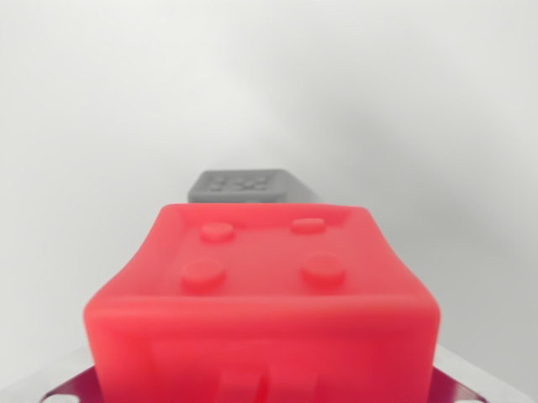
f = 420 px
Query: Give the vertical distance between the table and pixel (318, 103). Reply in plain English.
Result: Its height is 0.000 metres.
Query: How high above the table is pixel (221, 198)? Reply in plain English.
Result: It's 0.053 metres up.
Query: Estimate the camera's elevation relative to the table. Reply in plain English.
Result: It's 0.273 metres up.
